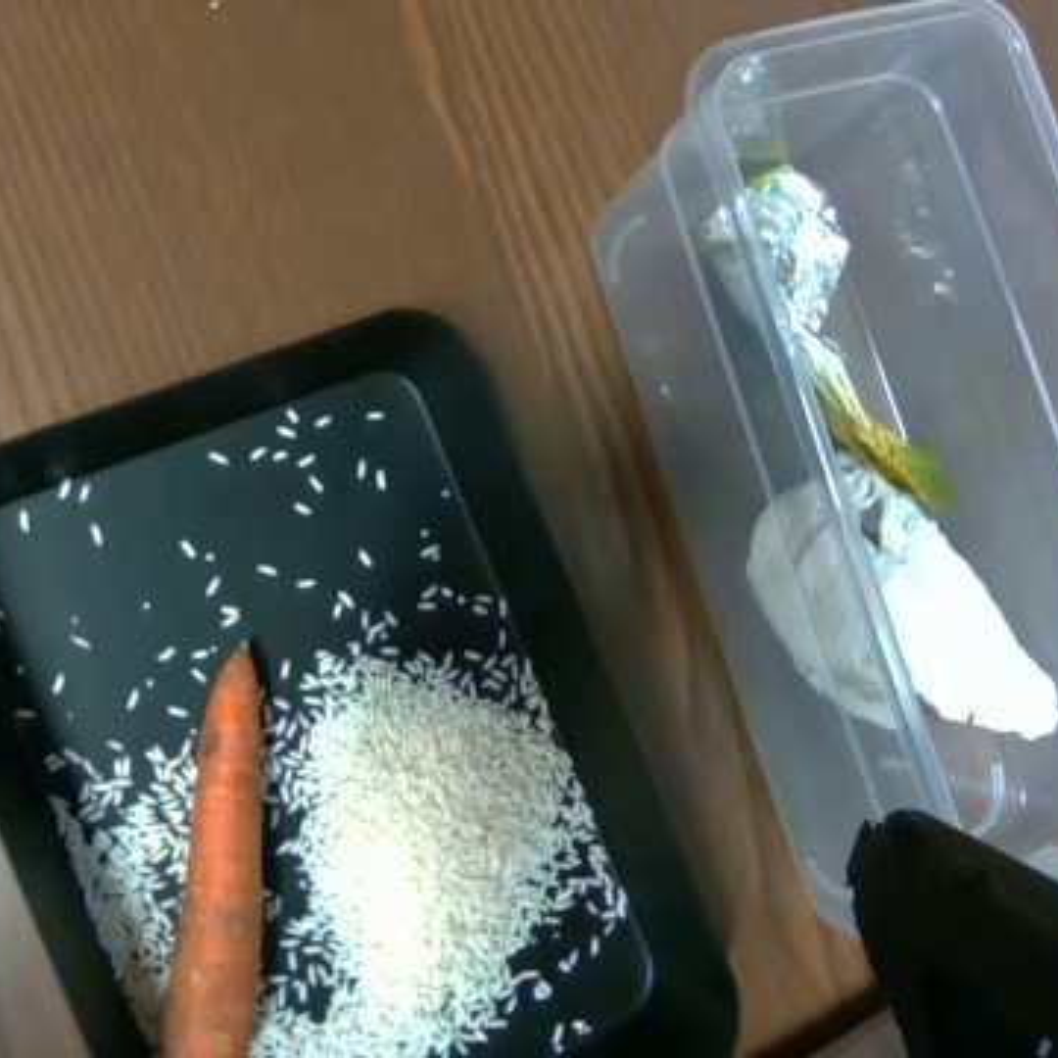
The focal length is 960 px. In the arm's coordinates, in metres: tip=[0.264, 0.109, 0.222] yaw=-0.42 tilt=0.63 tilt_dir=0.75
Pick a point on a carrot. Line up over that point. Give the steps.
Carrot: at (221, 927)
Going straight down, the gripper lands at: (205, 714)
Offset right in the image ≈ 0.006 m
Offset up in the image ≈ -0.063 m
Image right, in the arm's axes = (cos(yaw), sin(yaw)) = (cos(-0.42), sin(-0.42)) = (0.913, -0.408)
Image up, in the arm's axes = (-sin(yaw), cos(yaw)) = (0.408, 0.913)
Move = offset right * image right + offset up * image up = 0.006 * (0.913, -0.408) + (-0.063) * (0.408, 0.913) = (-0.020, -0.060) m
Goal = tip + move = (0.264, 0.109) + (-0.020, -0.060) = (0.244, 0.049) m
Length of the move = sqrt((-0.020)^2 + (-0.060)^2) = 0.063 m
Lined up before moving (within 0.02 m)? 0.063 >= 0.02, so no
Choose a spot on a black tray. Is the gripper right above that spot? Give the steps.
Black tray: at (116, 592)
Going straight down, the gripper lands at: (205, 714)
Offset right in the image ≈ -0.029 m
Offset up in the image ≈ 0.038 m
Image right, in the arm's axes = (cos(yaw), sin(yaw)) = (cos(-0.42), sin(-0.42)) = (0.913, -0.408)
Image up, in the arm's axes = (-sin(yaw), cos(yaw)) = (0.408, 0.913)
Move = offset right * image right + offset up * image up = -0.029 * (0.913, -0.408) + 0.038 * (0.408, 0.913) = (-0.011, 0.047) m
Goal = tip + move = (0.264, 0.109) + (-0.011, 0.047) = (0.253, 0.156) m
Length of the move = sqrt((-0.011)^2 + 0.047^2) = 0.048 m
Lined up (within 0.02 m)? 0.048 >= 0.02, so no
